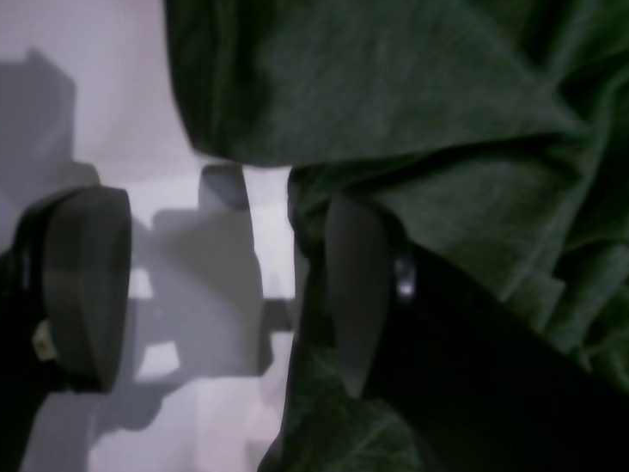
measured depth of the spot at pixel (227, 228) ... 162 mm
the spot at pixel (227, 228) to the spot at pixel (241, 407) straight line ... 69 mm
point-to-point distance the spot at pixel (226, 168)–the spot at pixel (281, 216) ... 25 mm
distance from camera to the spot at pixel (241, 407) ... 174 mm
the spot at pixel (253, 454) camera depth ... 179 mm
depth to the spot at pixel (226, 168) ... 159 mm
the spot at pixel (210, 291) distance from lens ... 164 mm
